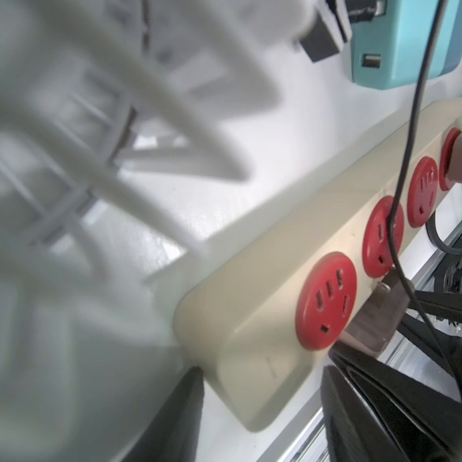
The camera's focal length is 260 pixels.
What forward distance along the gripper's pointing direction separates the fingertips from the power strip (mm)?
6 millimeters

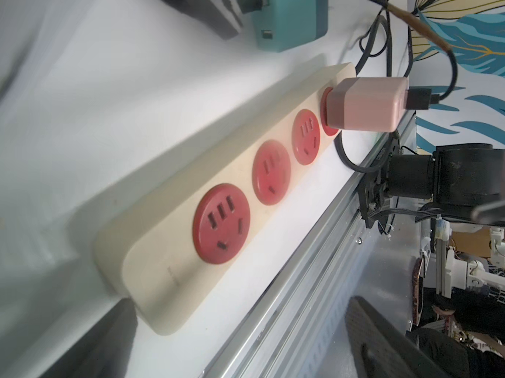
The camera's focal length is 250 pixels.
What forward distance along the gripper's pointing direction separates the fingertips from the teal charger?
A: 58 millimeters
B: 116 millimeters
B

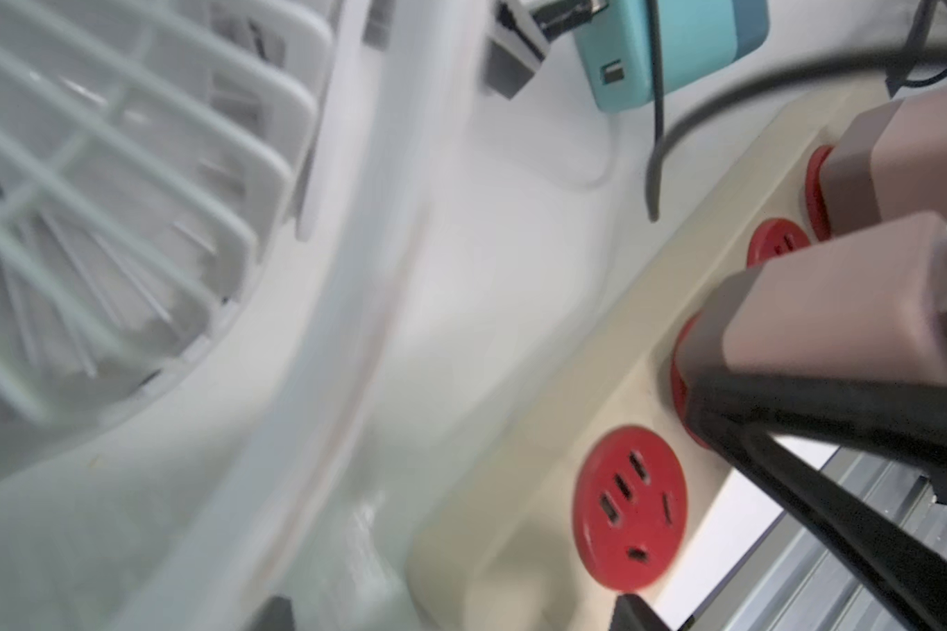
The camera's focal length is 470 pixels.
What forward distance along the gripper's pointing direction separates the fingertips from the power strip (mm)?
8 millimeters

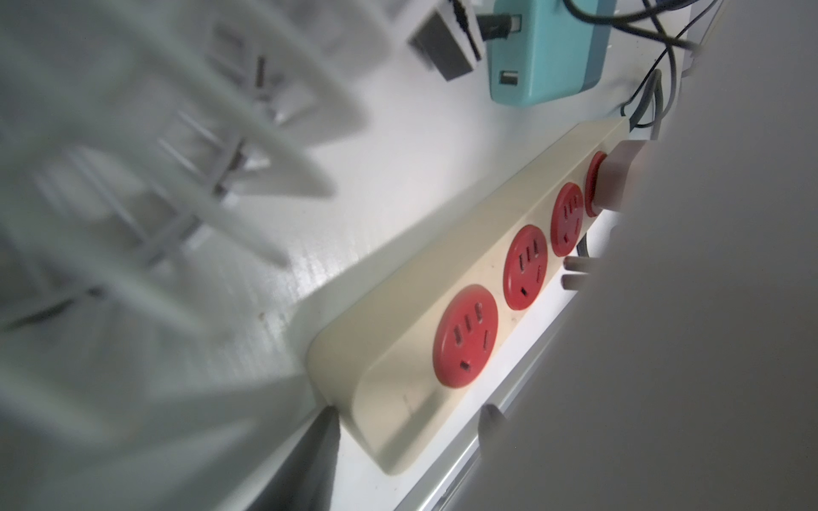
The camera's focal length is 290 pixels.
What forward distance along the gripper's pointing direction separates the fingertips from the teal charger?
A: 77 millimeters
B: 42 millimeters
A

